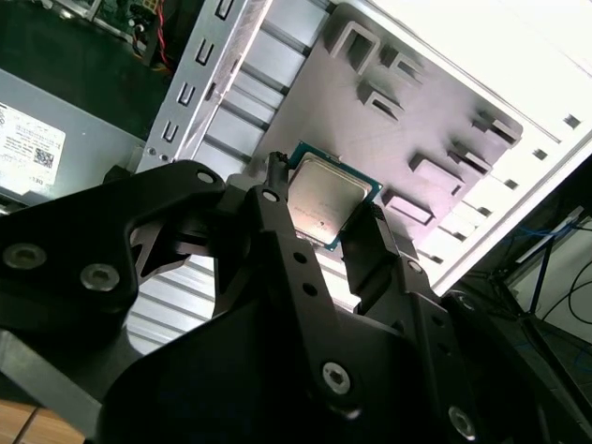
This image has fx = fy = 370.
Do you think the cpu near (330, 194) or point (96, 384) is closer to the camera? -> Point (96, 384).
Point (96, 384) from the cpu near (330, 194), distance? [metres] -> 0.105 meters.
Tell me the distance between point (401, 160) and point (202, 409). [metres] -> 0.354 meters.
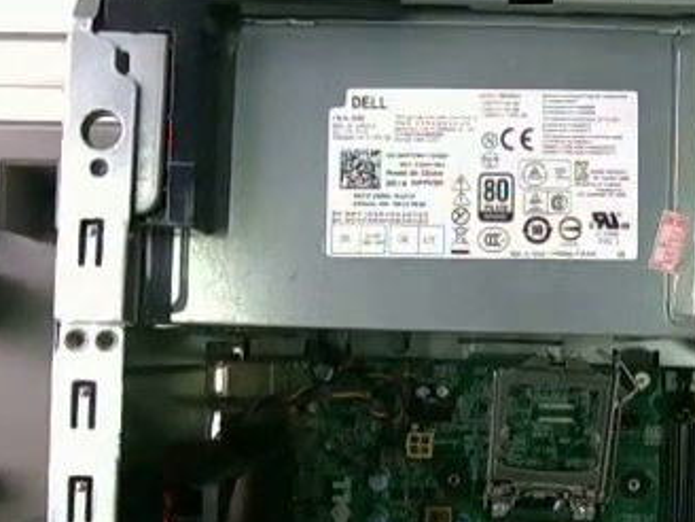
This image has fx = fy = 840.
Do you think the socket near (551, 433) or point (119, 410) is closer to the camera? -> Point (119, 410).
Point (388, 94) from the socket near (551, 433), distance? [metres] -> 0.180 meters.
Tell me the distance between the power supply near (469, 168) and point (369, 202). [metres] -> 0.026 meters.
